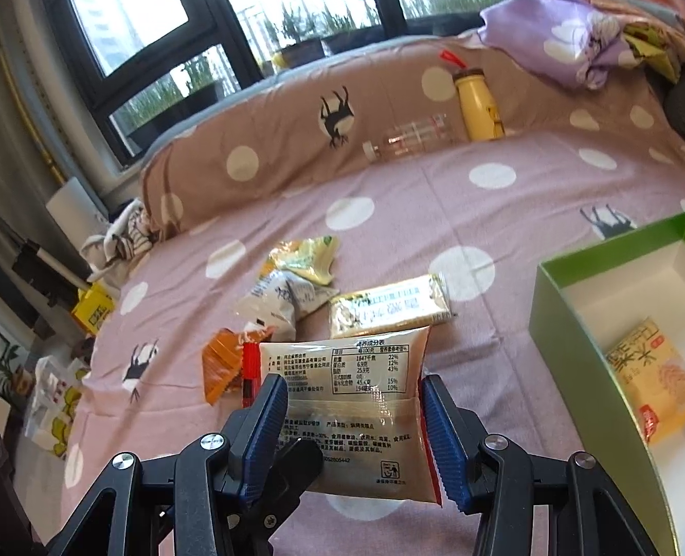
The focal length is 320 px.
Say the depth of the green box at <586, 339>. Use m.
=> Roughly 0.132m from the viewpoint.
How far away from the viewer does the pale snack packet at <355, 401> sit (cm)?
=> Roughly 11.8cm.
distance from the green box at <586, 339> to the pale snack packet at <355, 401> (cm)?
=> That's roughly 12.9cm.
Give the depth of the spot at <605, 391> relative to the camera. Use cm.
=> 11.5cm from the camera.
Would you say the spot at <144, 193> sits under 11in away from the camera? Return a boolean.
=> false
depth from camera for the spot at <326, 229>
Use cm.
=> Maybe 41.6cm.
